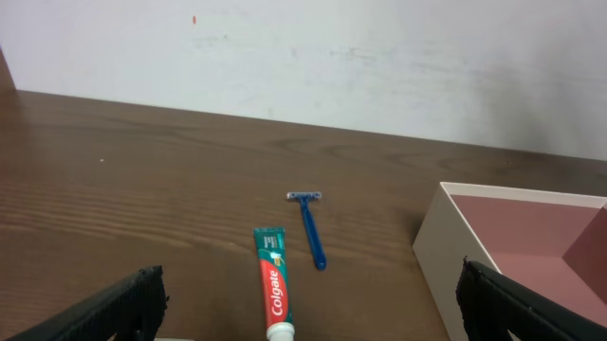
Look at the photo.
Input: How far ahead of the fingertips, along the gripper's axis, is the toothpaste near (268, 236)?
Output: About 19.1 cm
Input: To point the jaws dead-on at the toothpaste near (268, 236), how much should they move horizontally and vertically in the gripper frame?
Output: Left 3.9 cm / down 13.3 cm
